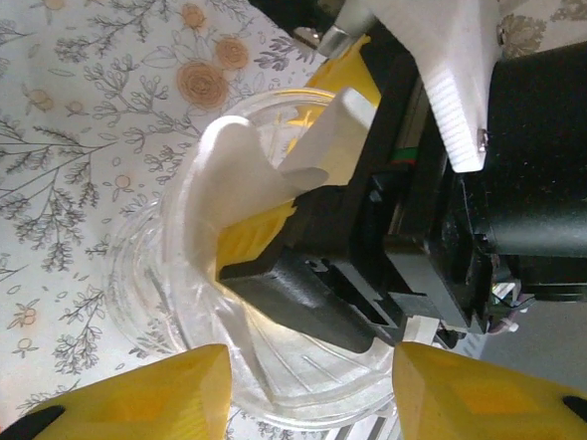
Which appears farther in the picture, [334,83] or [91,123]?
[91,123]

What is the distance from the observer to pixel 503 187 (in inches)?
3.66

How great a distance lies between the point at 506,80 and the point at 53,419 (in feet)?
0.38

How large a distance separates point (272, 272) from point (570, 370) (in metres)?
0.57

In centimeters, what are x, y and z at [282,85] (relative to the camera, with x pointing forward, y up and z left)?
(33.4, 11.6, 1.0)

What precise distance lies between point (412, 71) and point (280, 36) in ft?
0.87

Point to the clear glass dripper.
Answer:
(147,288)

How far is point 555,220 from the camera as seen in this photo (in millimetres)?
90

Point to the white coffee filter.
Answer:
(237, 168)

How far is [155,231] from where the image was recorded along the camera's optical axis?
0.26 metres

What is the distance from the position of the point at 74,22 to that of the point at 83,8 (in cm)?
1.3

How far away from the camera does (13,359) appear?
0.22 m

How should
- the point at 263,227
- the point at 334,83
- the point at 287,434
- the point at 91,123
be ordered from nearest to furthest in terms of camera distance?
the point at 263,227, the point at 334,83, the point at 91,123, the point at 287,434

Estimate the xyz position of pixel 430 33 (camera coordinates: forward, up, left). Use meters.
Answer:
(0.069, 0.034, -0.025)

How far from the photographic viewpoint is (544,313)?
0.49m

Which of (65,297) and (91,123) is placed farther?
(91,123)

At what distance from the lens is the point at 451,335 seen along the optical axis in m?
0.37

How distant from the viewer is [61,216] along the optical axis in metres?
0.24

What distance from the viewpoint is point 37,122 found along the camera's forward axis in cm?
23.9
